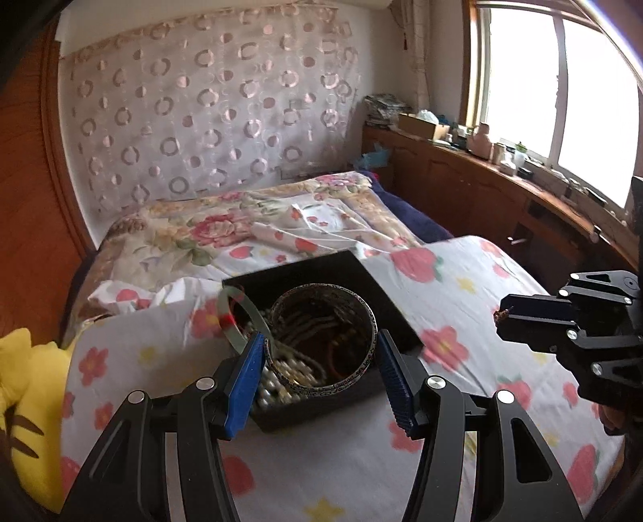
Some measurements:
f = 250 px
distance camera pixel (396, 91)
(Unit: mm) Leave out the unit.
1739
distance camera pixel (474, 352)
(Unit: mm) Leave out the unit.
214
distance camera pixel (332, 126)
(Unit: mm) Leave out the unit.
1774
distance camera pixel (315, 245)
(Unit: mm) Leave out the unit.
760
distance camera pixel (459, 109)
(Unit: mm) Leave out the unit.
1365
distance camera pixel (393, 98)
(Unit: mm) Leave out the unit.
1747
